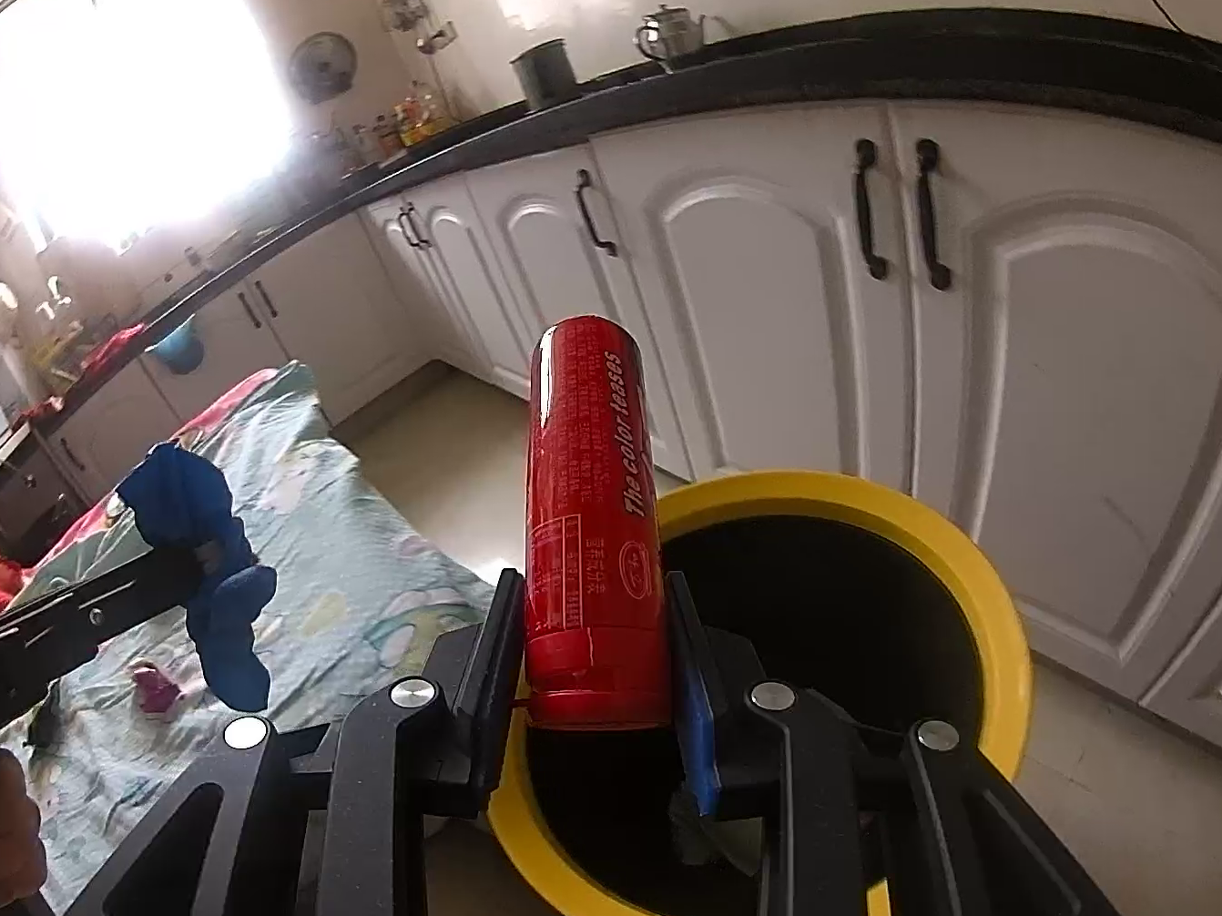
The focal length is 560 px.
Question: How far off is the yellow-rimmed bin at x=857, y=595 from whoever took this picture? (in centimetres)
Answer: 31.7 centimetres

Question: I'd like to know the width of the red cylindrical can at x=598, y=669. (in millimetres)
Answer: 26 millimetres

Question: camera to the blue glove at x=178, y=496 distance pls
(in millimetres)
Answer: 137 millimetres

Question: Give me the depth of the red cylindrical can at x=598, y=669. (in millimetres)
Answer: 90 millimetres

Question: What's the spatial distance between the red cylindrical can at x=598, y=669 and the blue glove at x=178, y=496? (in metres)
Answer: 0.139 metres

